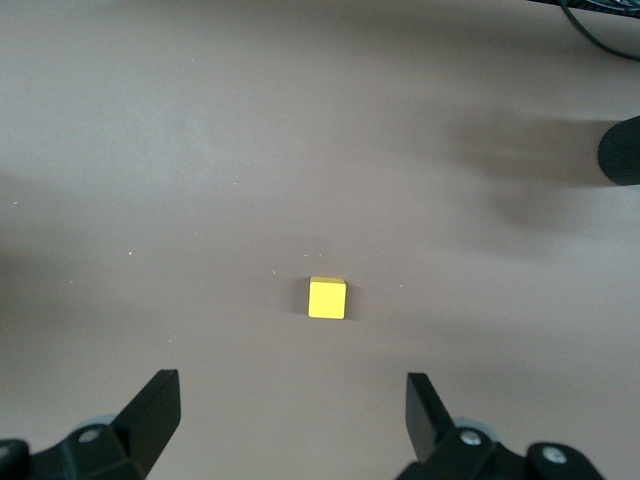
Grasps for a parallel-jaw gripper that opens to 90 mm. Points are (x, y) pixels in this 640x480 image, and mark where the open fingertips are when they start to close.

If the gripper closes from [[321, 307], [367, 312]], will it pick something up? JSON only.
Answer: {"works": false, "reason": "finger_hits_object"}

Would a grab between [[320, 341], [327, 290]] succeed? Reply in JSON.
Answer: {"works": false, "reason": "finger_hits_object"}

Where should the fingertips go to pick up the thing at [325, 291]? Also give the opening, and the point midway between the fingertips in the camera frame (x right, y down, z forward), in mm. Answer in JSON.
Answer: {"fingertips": [[304, 294], [351, 296]], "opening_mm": 69, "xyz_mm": [8, 80, 571]}

